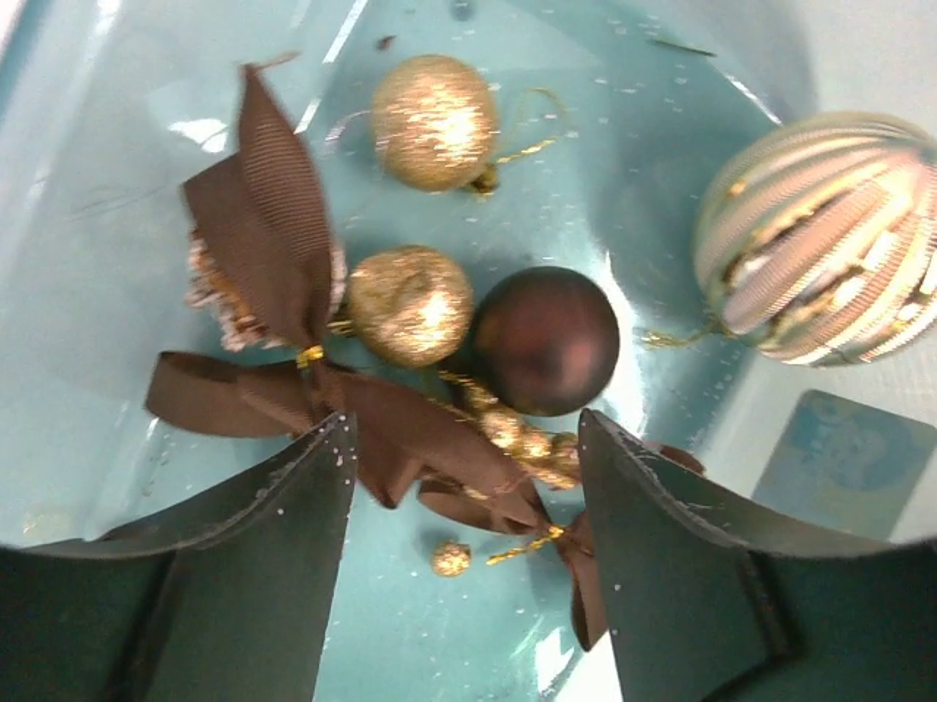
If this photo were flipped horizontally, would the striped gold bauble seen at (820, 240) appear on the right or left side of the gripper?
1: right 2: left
2
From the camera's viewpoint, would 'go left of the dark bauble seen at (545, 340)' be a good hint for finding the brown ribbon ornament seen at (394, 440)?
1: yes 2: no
1
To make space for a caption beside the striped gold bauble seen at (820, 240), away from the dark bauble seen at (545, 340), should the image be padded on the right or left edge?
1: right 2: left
1
